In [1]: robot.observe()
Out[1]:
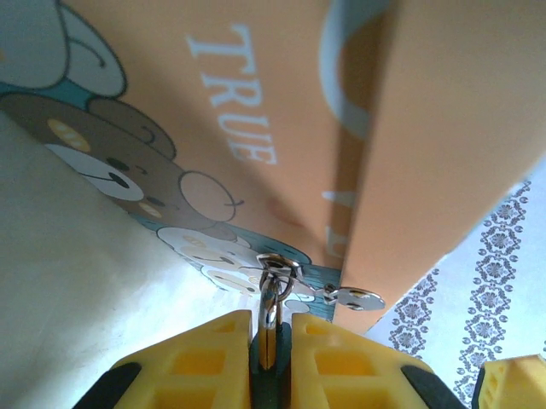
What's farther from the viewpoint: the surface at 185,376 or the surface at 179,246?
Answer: The surface at 179,246 is more distant.
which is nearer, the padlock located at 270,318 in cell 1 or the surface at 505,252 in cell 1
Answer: Closer: the padlock located at 270,318 in cell 1
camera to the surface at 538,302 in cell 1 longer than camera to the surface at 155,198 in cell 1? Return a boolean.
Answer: True
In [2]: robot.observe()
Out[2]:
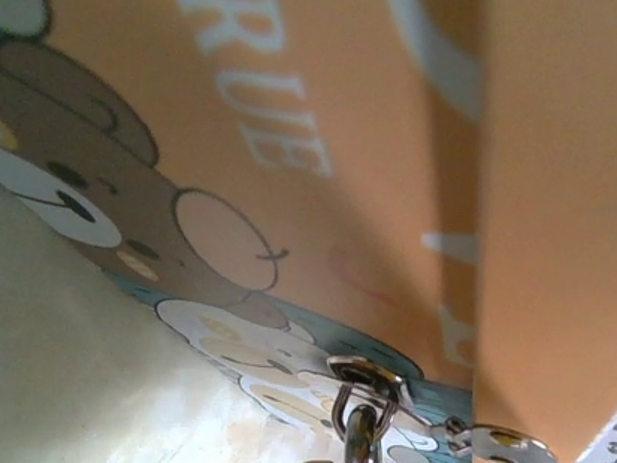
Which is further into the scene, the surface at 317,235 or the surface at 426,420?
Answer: The surface at 426,420 is more distant.
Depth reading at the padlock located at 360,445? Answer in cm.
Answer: Roughly 8.2 cm.
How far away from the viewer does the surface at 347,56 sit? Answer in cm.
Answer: It's roughly 4.1 cm from the lens.
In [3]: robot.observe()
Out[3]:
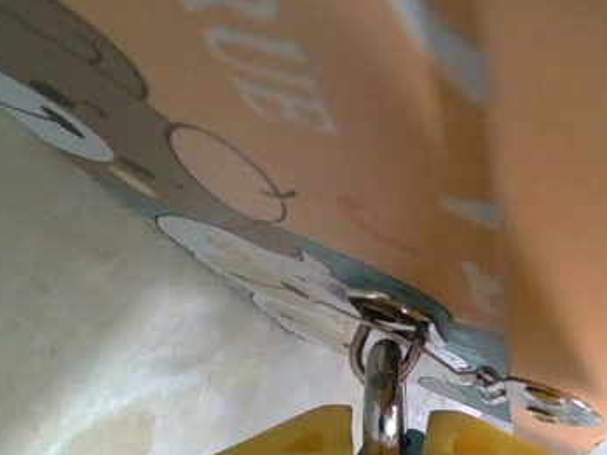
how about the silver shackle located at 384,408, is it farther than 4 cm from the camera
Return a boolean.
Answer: True
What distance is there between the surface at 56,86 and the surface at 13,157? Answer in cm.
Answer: Around 1.5 cm.
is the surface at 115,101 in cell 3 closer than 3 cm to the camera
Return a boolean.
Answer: False
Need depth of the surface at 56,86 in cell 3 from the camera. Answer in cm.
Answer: Around 7.2 cm.
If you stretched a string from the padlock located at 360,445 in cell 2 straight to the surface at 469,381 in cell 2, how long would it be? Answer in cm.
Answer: The distance is about 1.9 cm.
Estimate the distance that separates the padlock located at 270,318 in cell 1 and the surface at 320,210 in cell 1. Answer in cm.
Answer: Straight line: 3.3 cm.
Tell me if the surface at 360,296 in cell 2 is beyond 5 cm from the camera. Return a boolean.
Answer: True
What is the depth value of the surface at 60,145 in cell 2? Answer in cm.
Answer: 6.5 cm or so.
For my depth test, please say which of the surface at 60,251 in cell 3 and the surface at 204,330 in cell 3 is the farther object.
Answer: I think the surface at 204,330 in cell 3.
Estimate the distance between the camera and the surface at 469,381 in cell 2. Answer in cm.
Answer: 7.4 cm from the camera.
